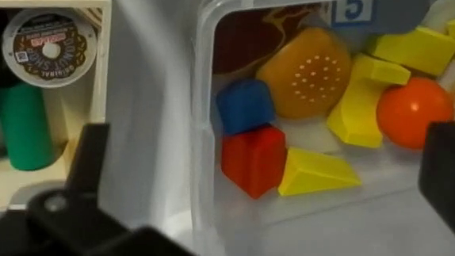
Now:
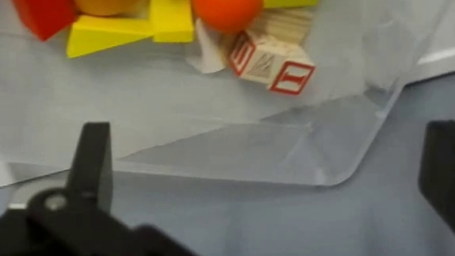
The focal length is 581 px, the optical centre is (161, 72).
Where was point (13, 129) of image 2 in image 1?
out of view
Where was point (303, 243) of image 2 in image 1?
out of view
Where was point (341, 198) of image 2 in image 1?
out of view
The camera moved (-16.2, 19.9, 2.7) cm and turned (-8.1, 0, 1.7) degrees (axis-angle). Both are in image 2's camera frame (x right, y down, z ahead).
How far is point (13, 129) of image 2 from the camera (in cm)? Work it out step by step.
Same point in image 1: out of view, so can't triangulate
Estimated depth ~ 48.2 cm
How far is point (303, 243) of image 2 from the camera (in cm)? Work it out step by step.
Same point in image 1: out of view, so can't triangulate
Estimated depth ~ 42.5 cm
